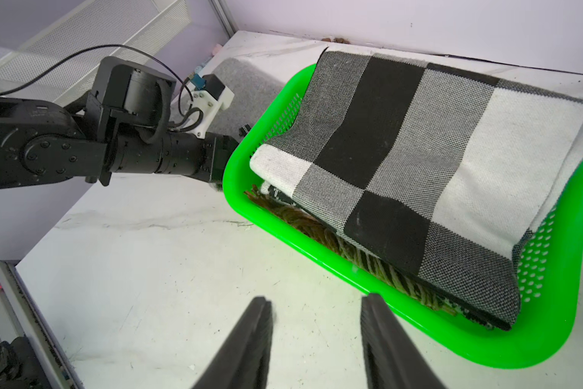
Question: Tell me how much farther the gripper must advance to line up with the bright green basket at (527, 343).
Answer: Roughly 5.7 centimeters ahead of the tips.

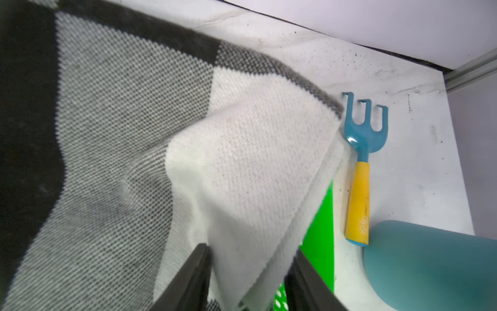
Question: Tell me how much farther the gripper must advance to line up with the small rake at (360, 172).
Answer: Roughly 14.5 centimeters ahead of the tips.

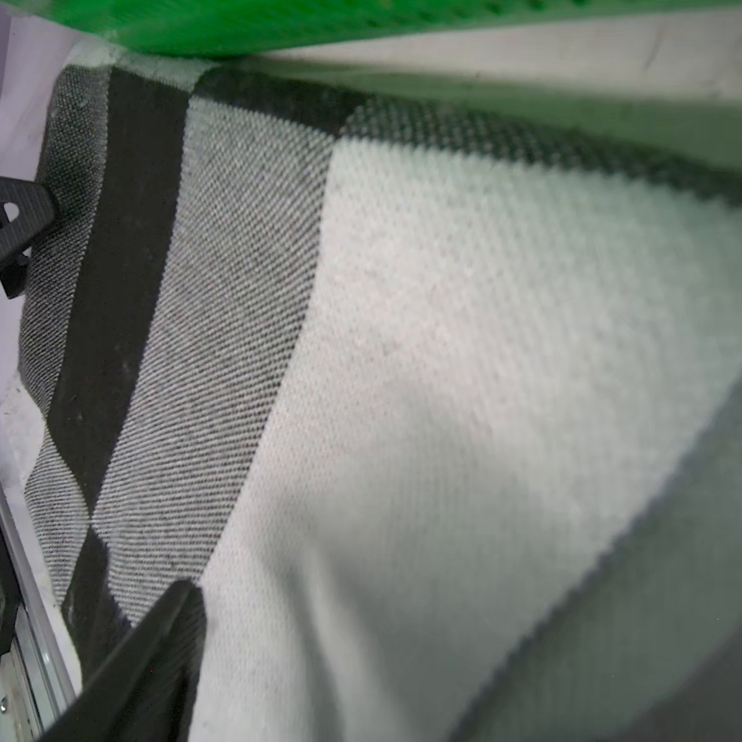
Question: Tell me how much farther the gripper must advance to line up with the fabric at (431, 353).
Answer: Roughly 0.9 centimeters ahead of the tips.

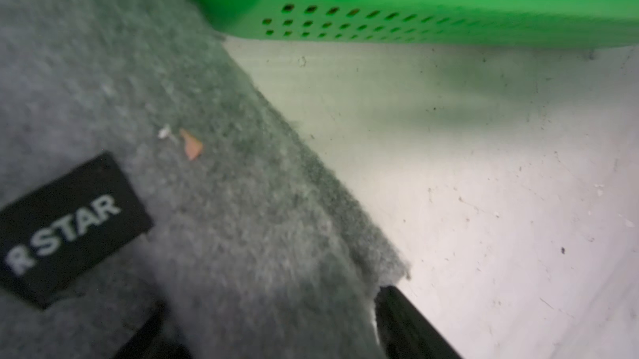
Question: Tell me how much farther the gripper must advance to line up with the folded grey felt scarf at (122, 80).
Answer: Roughly 1.1 centimeters ahead of the tips.

